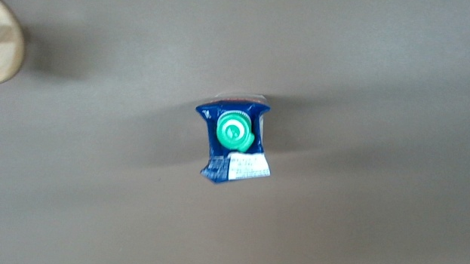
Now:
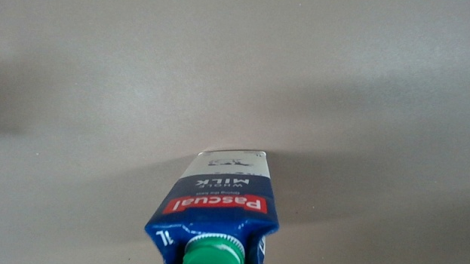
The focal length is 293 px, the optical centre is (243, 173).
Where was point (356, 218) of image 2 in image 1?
[330, 148]
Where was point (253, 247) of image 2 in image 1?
[255, 119]
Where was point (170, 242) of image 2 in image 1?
[210, 117]
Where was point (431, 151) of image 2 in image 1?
[385, 97]
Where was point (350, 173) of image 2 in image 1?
[325, 113]
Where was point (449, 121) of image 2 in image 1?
[397, 75]
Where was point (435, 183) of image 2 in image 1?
[388, 122]
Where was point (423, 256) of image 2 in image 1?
[380, 179]
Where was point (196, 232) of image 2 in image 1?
[224, 110]
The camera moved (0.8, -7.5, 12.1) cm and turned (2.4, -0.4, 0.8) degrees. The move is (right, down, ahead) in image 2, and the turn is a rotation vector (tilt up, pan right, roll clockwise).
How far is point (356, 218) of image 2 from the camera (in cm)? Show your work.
Match in image 1: (330, 148)
Lens distortion: small
Corrected for the turn = (330, 148) rotated by (-2.4, 0.4, -0.8) degrees = (332, 159)
Shift in y = 159 - 218 = -59 px
Pixels from centre = 159 - 173 = -14 px
Depth = (focal length * move down - pixels from centre * move ahead) / shift = (293 * (-7.5) - (-14) * 12.1) / (-59) = (-2197.5 - (-169.4)) / (-59) = -2028.1 / (-59) = 34.4 cm
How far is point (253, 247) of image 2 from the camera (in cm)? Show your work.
Match in image 1: (255, 119)
Lens distortion: small
Corrected for the turn = (255, 119) rotated by (-2.4, 0.4, -0.8) degrees = (256, 131)
Shift in y = 131 - 247 = -116 px
Pixels from centre = 131 - 173 = -42 px
Depth = (focal length * move down - pixels from centre * move ahead) / shift = (293 * (-7.5) - (-42) * 12.1) / (-116) = (-2197.5 - (-508.2)) / (-116) = -1689.3 / (-116) = 14.6 cm
